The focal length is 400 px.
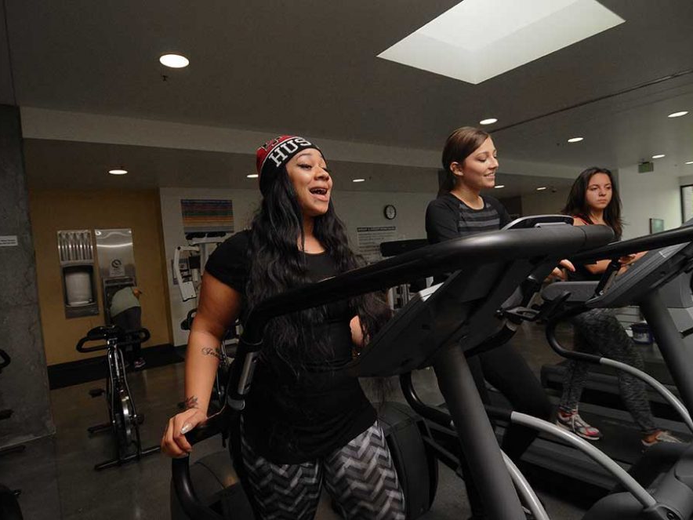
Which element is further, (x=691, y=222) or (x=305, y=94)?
(x=305, y=94)

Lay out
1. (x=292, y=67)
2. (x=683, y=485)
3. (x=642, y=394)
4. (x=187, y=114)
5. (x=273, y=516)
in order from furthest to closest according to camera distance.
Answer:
(x=187, y=114)
(x=292, y=67)
(x=642, y=394)
(x=683, y=485)
(x=273, y=516)

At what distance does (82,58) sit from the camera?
8.97 feet

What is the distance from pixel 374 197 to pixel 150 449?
6505 mm

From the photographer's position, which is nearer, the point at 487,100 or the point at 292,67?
the point at 292,67

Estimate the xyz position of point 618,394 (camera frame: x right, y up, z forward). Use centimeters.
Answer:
(200, -99, 303)

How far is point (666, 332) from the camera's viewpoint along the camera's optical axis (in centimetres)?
139

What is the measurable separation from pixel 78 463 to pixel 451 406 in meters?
3.35

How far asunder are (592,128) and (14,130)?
6.74 meters

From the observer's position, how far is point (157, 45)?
8.71 ft

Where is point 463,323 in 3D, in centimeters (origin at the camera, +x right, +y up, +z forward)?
(17, -9, 60)

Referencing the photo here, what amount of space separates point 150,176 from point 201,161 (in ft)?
3.62

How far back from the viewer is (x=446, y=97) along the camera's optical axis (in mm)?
4114

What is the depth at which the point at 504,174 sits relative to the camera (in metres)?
7.68

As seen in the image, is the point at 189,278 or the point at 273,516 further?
the point at 189,278

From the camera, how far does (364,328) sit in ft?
3.80

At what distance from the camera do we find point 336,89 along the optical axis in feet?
11.9

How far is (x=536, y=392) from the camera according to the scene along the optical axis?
5.54 feet

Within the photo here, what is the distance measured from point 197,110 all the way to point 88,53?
1.22m

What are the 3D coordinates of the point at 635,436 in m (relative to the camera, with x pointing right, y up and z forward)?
(1.77, -1.08, 2.52)

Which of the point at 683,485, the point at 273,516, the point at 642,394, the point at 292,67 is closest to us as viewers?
the point at 273,516

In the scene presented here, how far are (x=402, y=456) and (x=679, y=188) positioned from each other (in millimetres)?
14346

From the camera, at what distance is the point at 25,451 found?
315 centimetres
